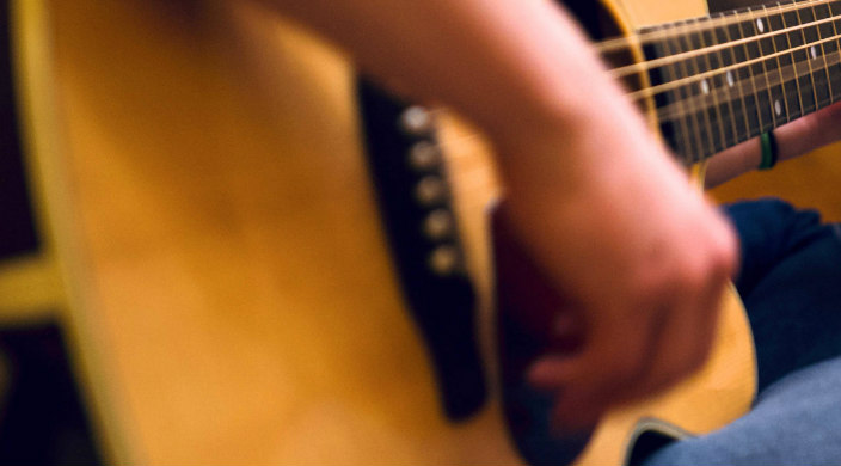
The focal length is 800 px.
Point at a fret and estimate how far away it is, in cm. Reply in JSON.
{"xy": [697, 96], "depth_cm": 32.2}
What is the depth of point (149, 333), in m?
0.209
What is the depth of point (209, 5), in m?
0.226
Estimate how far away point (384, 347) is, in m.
0.242
